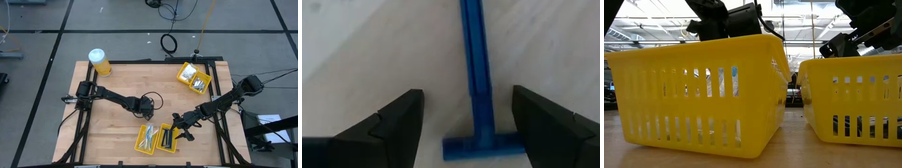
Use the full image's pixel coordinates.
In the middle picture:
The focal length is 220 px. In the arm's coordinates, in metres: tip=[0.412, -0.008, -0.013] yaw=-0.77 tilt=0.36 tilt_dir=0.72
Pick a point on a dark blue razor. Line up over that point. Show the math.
Dark blue razor: pixel (474, 47)
Spot straight below the gripper: (466, 93)
Error right in the picture ≈ 0.003 m
Error up in the picture ≈ 0.023 m
Picture right, in the arm's axes = (cos(yaw), sin(yaw)) = (cos(-0.77), sin(-0.77)) = (0.718, -0.696)
Picture up, in the arm's axes = (-sin(yaw), cos(yaw)) = (0.696, 0.718)
Move = error right · picture right + error up · picture up = 0.003 · (0.718, -0.696) + 0.023 · (0.696, 0.718) = (0.018, 0.014) m
Goal = tip + move = (0.412, -0.008) + (0.018, 0.014) = (0.430, 0.006) m
Length of the move = √(0.018² + 0.014²) = 0.023 m
Lined up before the move (within 0.02 m)? 0.023 ≥ 0.02, so no
